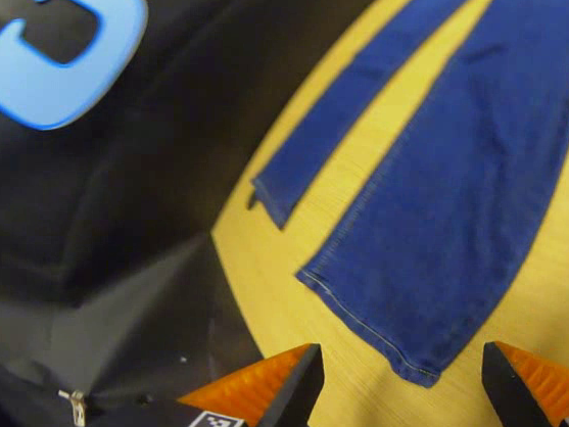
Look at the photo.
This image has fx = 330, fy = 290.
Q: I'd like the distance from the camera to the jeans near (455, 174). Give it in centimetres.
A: That's 23.7 cm.
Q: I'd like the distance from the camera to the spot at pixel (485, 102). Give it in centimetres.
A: That's 23.4 cm.
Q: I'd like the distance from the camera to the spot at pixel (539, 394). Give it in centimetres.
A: That's 6.4 cm.
